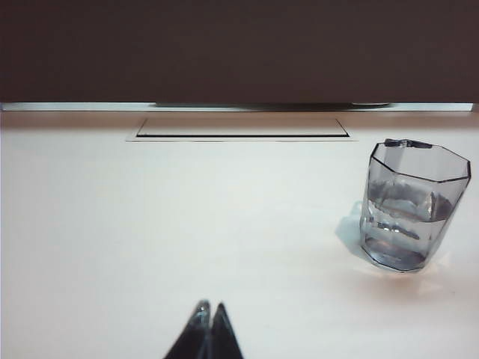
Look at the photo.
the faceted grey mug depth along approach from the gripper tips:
0.17 meters
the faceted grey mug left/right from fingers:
0.14 meters to the right
